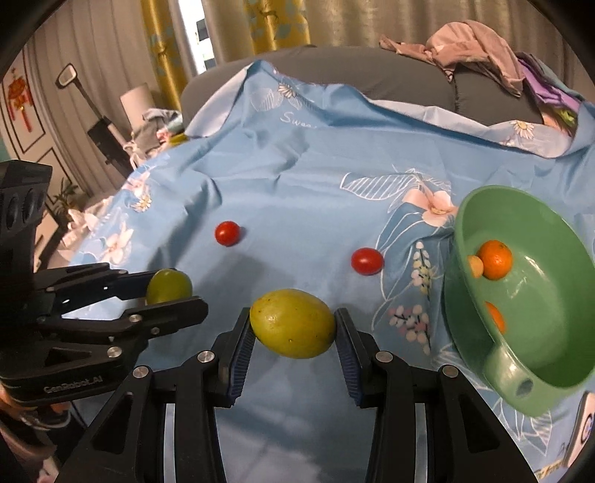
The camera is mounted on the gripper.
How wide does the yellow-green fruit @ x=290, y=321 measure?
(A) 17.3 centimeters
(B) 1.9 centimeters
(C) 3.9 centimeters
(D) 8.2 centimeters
C

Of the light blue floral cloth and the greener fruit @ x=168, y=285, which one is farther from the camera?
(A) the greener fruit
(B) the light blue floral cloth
B

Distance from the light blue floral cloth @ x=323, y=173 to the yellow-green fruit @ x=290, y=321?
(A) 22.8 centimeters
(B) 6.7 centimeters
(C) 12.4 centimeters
A

